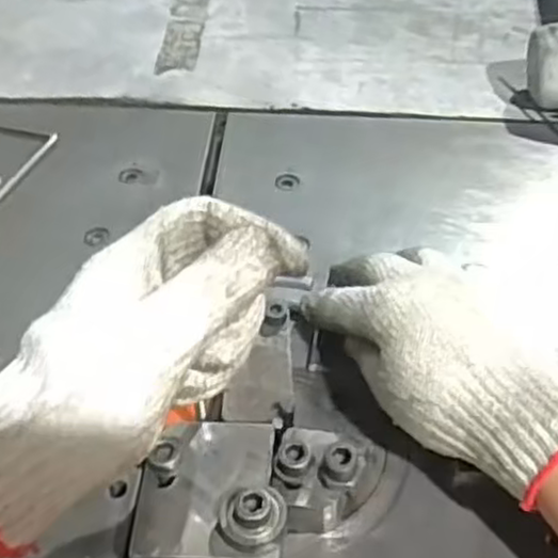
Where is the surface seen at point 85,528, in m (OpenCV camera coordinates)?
(-0.092, 0.119, 0.375)

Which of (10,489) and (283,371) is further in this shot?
(283,371)

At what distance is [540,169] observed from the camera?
56.9 cm

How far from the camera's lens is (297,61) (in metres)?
0.68

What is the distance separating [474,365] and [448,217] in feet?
0.69

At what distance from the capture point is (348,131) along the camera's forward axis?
23.34 inches

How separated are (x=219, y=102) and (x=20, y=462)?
1.349ft

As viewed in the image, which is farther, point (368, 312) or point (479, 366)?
point (368, 312)

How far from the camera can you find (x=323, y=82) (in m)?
0.66

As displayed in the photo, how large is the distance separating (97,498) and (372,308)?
0.17m

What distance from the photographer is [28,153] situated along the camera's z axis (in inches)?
22.72

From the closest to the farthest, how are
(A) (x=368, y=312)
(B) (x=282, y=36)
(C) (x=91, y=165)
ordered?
1. (A) (x=368, y=312)
2. (C) (x=91, y=165)
3. (B) (x=282, y=36)

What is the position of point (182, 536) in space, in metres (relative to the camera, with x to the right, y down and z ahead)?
(-0.042, 0.112, 0.339)

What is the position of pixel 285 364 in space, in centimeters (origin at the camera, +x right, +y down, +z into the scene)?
(0.4, 4.5, 41.5)

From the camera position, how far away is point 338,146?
0.58m

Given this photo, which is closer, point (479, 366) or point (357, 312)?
point (479, 366)

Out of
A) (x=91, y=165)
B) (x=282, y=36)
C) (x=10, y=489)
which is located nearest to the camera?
(x=10, y=489)

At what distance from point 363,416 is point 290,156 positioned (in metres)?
0.23

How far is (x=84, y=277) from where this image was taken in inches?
12.05

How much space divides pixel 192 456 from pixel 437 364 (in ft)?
0.40

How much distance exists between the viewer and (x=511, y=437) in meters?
0.33

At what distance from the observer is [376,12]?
0.74 meters

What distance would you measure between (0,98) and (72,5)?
0.506 feet
